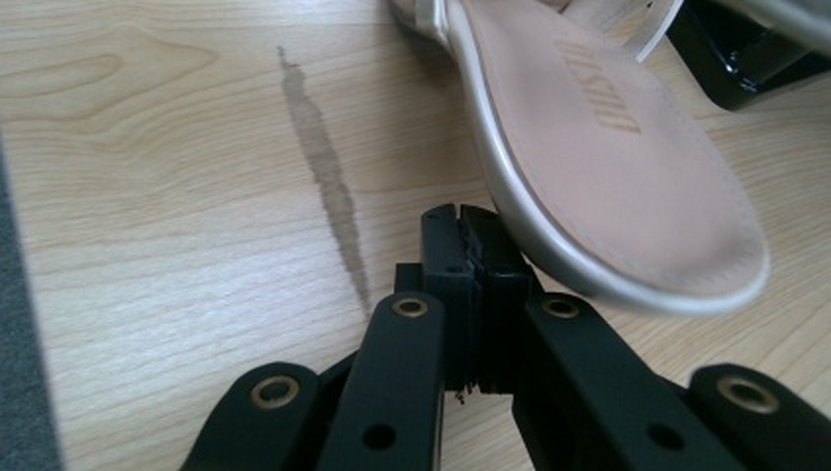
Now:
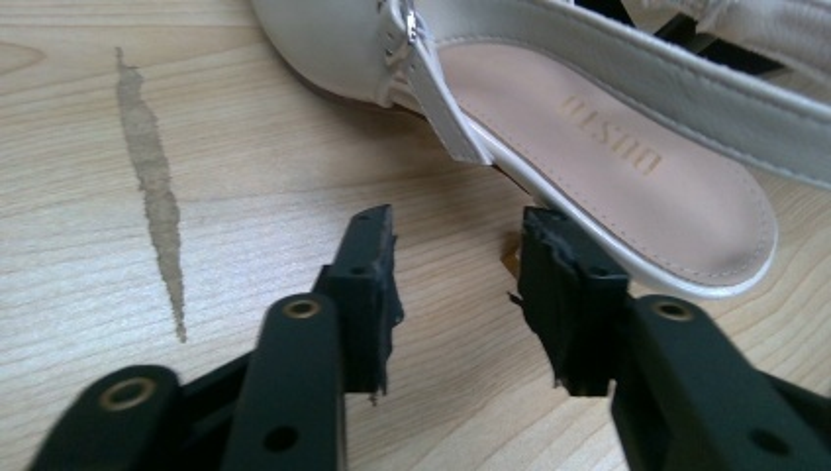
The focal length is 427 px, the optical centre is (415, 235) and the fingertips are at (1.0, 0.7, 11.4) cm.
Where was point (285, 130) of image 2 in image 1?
[437, 122]
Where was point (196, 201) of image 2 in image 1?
[367, 192]
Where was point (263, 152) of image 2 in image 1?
[420, 144]
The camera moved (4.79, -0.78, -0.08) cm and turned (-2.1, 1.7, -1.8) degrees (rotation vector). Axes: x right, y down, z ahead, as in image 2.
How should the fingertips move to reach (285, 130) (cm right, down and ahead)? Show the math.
In image 1: (437, 122)
Lens distortion: small
Without the rotation = (437, 122) rotated by (2.1, -1.7, 1.8) degrees = (428, 106)
Disparity in x = 428 − 285 = 143 px
Pixels from centre = 428 − 415 = 13 px
Depth = (focal length × move right − pixels from centre × move ahead) ÷ disparity = (427 × 4.79 − 13 × (-0.08)) ÷ 143 = (2045.33 − (-1.04)) ÷ 143 = 2046.37 ÷ 143 = 14.3 cm
Right of the camera = (x − centre x) × depth ÷ focal length = (285 − 415) × 14.3 ÷ 427 = -4.4 cm
Down from the camera = (y − centre y) × depth ÷ focal length = (130 − 235) × 14.3 ÷ 427 = -3.5 cm
Offset = (right, down, depth) − fingertips = (-4.4, -3.5, 14.3) − (1.0, 0.7, 11.4) = (-5.4, -4.2, 2.9) cm
Between the fingers? no
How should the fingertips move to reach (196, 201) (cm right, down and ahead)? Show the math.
In image 1: (367, 192)
Lens distortion: small
Without the rotation = (367, 192) rotated by (2.1, -1.7, 1.8) degrees = (356, 174)
Disparity in x = 356 − 196 = 160 px
Pixels from centre = 356 − 415 = -59 px
Depth = (focal length × move right − pixels from centre × move ahead) ÷ disparity = (427 × 4.79 − (-59) × (-0.08)) ÷ 160 = (2045.33 − 4.72) ÷ 160 = 2040.61 ÷ 160 = 12.8 cm
Right of the camera = (x − centre x) × depth ÷ focal length = (196 − 415) × 12.8 ÷ 427 = -6.6 cm
Down from the camera = (y − centre y) × depth ÷ focal length = (201 − 235) × 12.8 ÷ 427 = -1.0 cm
Offset = (right, down, depth) − fingertips = (-6.6, -1.0, 12.8) − (1.0, 0.7, 11.4) = (-7.6, -1.7, 1.4) cm
Between the fingers? no
